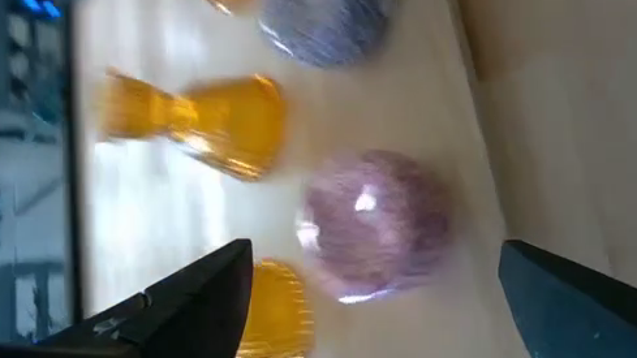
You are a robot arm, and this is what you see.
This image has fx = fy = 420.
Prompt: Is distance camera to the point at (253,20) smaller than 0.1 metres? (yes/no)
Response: no

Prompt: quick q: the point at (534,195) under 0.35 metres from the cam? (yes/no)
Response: yes

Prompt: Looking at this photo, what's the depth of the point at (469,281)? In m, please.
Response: 0.171 metres

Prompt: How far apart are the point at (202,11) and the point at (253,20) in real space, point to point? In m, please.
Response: 0.168 metres

